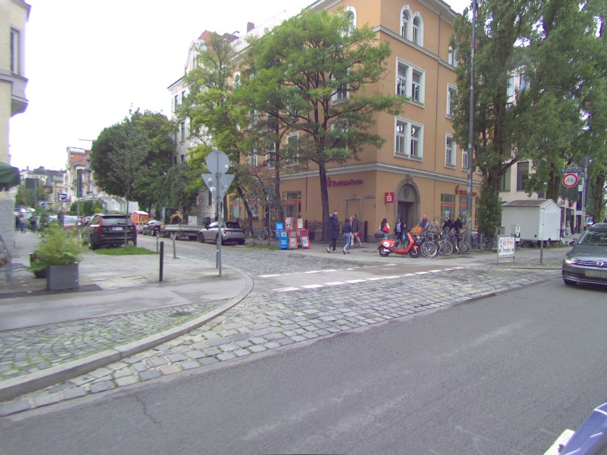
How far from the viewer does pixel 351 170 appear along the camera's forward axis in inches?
999

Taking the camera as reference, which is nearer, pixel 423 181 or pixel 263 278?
pixel 263 278

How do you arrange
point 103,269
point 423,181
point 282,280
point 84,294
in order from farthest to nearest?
point 423,181 → point 103,269 → point 282,280 → point 84,294

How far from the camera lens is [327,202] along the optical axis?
77.0ft

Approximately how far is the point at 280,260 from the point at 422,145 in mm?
17415

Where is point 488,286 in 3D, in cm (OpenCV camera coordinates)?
(445, 137, 908)

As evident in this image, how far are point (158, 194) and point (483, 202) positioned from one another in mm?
34532

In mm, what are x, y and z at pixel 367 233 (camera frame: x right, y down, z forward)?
(4108, 378, 24135)

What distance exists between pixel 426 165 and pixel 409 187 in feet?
8.39

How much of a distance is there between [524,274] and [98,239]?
17.2 metres

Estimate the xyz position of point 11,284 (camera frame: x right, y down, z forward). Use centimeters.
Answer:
(-572, 107, 740)

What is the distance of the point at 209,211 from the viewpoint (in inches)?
1660

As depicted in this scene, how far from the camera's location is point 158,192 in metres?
42.4

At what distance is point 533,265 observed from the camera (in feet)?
42.6

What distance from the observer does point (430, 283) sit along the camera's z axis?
9.02 m

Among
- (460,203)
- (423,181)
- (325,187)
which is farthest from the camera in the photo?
(460,203)

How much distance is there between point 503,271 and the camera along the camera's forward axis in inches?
458

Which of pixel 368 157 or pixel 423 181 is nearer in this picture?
pixel 368 157

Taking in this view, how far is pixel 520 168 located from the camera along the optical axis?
4268cm

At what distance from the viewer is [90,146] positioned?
145 feet

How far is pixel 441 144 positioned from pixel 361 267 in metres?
20.3

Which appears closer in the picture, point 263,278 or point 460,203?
point 263,278

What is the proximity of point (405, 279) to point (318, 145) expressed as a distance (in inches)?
514
